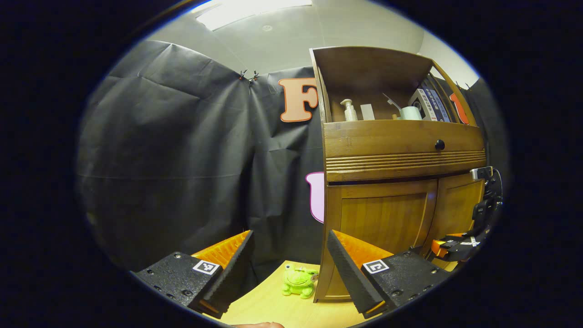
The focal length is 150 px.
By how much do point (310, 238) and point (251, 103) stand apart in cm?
98.6

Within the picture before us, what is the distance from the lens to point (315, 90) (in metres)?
0.77

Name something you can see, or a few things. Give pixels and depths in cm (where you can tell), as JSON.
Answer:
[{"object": "wooden shoe cabinet", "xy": [401, 151], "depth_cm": 25.4}, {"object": "light wooden table", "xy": [268, 309]}, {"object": "black knob", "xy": [439, 145]}, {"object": "green frog toy", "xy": [298, 281]}, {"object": "pump bottle", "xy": [349, 110], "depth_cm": 51.4}]

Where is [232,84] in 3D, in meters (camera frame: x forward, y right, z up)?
(0.645, -0.324, 0.502)

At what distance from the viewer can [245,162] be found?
2.170 ft

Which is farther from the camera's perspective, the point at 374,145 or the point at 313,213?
the point at 313,213

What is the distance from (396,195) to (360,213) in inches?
3.80

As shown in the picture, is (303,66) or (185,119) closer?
(185,119)

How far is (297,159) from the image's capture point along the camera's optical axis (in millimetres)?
793

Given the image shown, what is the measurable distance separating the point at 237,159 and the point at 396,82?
0.90 metres

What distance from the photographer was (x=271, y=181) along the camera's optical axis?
749 millimetres

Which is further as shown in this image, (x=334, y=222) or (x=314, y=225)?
(x=314, y=225)

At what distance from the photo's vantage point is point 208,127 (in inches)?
19.60

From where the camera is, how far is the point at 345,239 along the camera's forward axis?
0.12 m

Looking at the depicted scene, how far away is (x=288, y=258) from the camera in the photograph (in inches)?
28.82

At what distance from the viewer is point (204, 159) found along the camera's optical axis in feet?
1.52

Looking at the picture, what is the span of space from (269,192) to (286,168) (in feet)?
0.56

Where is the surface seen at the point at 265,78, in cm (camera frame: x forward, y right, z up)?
(82.5, -17.5, 67.2)
